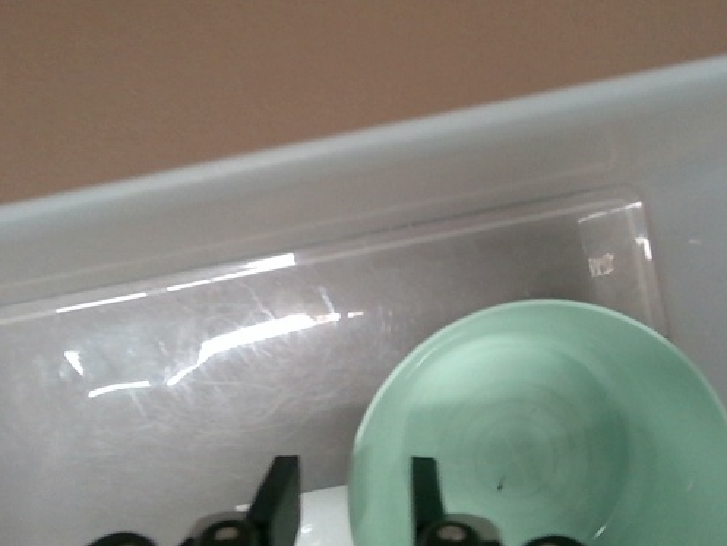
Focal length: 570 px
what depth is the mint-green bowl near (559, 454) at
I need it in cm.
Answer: Approximately 21.0 cm.
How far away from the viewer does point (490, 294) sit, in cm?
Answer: The camera is 21.5 cm from point (490, 294).
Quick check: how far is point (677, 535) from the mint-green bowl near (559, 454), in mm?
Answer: Roughly 47 mm in a straight line.
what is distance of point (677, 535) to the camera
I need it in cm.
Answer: Roughly 17.8 cm.
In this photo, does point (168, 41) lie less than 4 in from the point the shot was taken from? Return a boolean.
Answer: false
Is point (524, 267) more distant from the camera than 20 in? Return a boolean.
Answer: false
